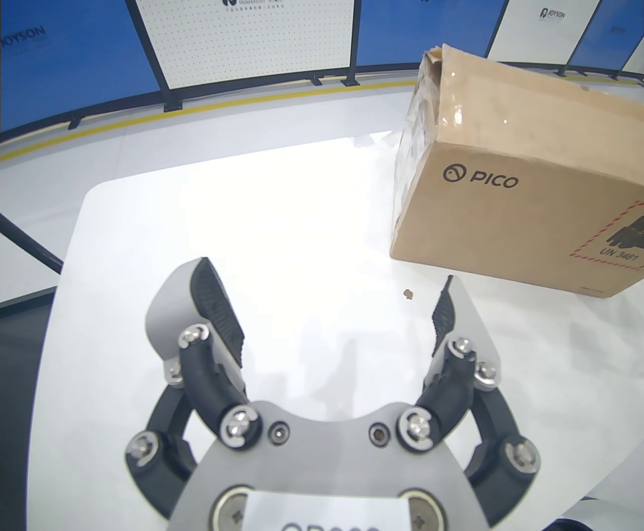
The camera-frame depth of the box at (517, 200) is 0.212 m.
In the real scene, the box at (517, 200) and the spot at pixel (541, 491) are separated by 0.261 m, point to point.
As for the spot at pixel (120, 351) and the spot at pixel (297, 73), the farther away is the spot at pixel (297, 73).
